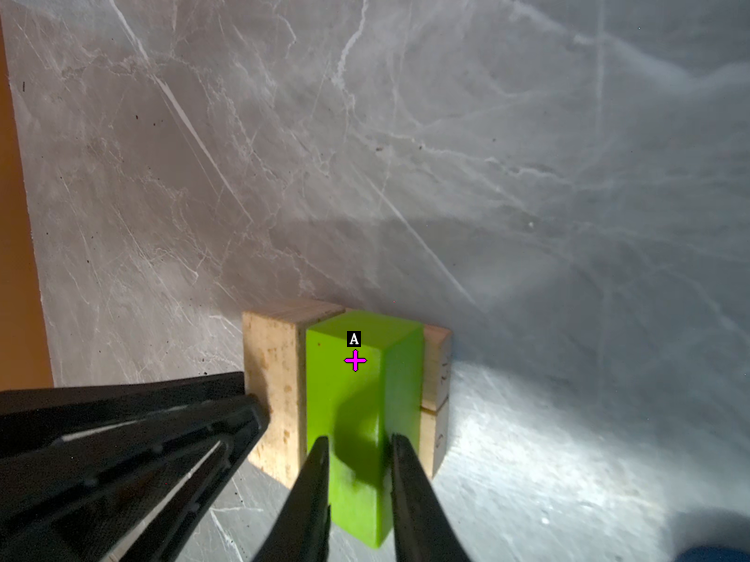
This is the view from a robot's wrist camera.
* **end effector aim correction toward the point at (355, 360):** 0.1 centimetres to the left; 2.5 centimetres up
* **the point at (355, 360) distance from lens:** 9.1 centimetres
